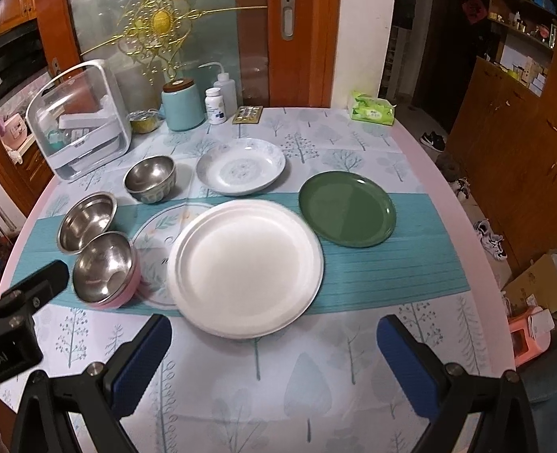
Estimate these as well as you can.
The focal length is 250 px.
Prompt: Of pixel x=341, y=139 and pixel x=73, y=270, which is a longer way from the camera?
Response: pixel x=341, y=139

Prompt: Length of the straight line joining pixel x=73, y=270 and pixel x=341, y=139? (in inches)
Response: 24.7

Prompt: How much farther away does pixel x=481, y=210 sit than pixel x=353, y=382? (in inches)
Response: 46.2

Prompt: Check whether pixel x=249, y=392 lies at a greater depth than pixel x=401, y=264. (yes/no)
Response: no

Prompt: How far is pixel x=358, y=295 from me, looking through this camera? (in inches)
Response: 13.0

